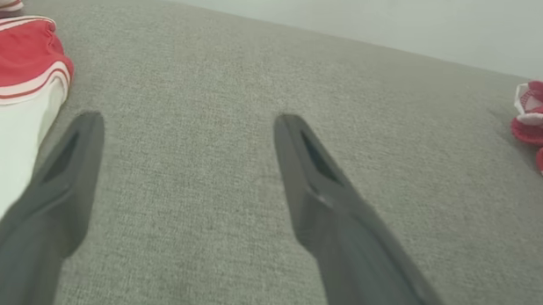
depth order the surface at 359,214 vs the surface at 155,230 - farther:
The surface at 155,230.
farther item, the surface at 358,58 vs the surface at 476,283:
The surface at 358,58.
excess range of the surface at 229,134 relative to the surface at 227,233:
4.9 cm.
